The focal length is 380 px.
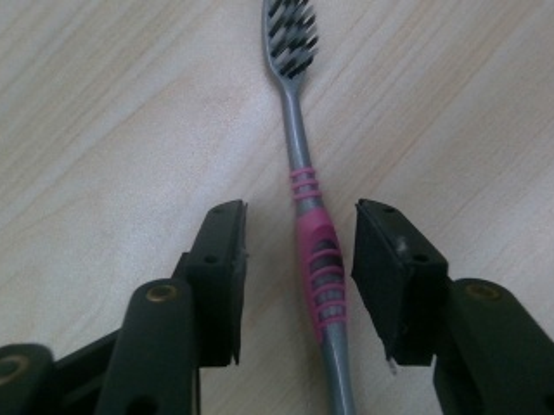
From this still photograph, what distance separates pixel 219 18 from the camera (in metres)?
0.117

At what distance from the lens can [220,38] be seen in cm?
11.8

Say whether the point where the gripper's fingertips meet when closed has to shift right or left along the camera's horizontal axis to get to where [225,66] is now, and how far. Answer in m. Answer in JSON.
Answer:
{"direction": "left", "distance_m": 0.022}

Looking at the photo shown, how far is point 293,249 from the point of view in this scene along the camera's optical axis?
120 mm

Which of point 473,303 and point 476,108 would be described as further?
point 476,108

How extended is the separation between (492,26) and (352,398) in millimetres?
127

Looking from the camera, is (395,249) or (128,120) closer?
(395,249)

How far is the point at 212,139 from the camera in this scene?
0.386ft

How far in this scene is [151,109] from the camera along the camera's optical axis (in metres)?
0.117

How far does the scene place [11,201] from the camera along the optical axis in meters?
0.114

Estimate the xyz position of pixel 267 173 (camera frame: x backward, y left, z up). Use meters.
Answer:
(-0.119, 0.003, 0.011)

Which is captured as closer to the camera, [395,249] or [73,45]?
[395,249]

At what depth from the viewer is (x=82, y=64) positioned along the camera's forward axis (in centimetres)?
11.5

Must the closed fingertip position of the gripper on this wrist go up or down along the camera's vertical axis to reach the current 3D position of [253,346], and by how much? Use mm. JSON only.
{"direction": "down", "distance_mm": 37}

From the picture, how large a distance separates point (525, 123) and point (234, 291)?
0.364ft

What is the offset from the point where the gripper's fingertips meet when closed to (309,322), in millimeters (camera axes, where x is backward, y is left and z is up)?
(-6, -4, -29)

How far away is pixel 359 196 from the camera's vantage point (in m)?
0.121

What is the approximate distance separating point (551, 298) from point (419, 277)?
85 mm

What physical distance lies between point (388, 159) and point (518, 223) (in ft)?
0.156

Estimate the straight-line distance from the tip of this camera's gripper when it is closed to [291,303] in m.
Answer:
0.024

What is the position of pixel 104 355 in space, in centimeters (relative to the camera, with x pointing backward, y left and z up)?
(-6.5, 3.0, -2.6)

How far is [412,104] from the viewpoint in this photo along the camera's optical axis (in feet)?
0.398

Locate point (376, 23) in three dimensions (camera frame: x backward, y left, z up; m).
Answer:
(-0.120, -0.032, 0.059)

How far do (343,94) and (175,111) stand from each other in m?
0.053

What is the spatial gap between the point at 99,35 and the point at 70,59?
0.039 feet
